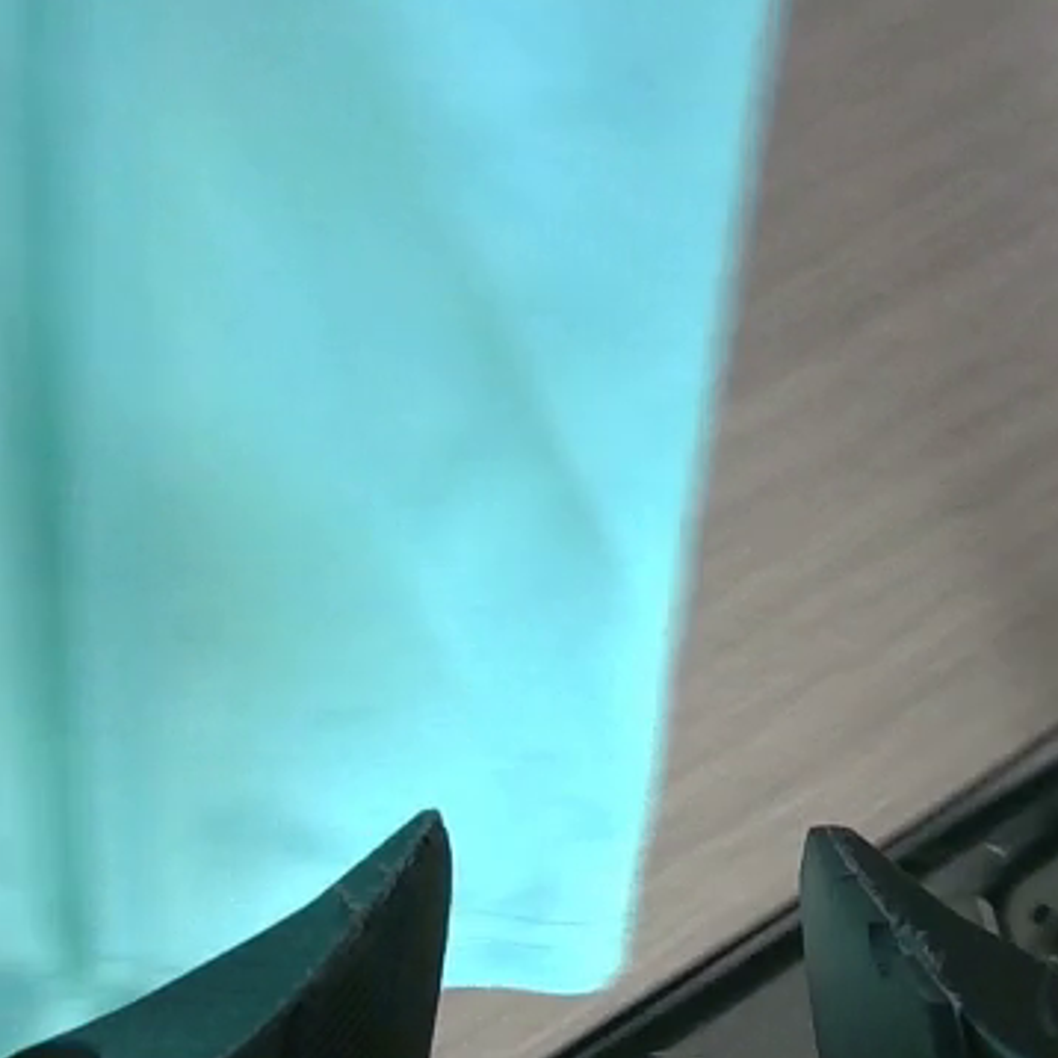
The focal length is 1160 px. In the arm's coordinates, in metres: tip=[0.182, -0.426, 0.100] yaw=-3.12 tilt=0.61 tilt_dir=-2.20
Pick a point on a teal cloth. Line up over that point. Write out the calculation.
Teal cloth: at (214, 362)
Spot straight below the gripper: (466, 643)
Gap right in the picture ≈ -0.038 m
Gap up in the picture ≈ 0.053 m
Picture right, in the arm's axes = (cos(yaw), sin(yaw)) = (cos(-3.12), sin(-3.12)) = (-1.000, -0.022)
Picture up, in the arm's axes = (-sin(yaw), cos(yaw)) = (0.022, -1.000)
Move = gap right × picture right + gap up × picture up = -0.038 × (-1.000, -0.022) + 0.053 × (0.022, -1.000) = (0.039, -0.052) m
New position = tip + move = (0.182, -0.426) + (0.039, -0.052) = (0.221, -0.478) m
Distance to move = √(0.039² + (-0.052)²) = 0.065 m
Lined up to begin with (within 0.02 m)? 0.065 ≥ 0.02, so no
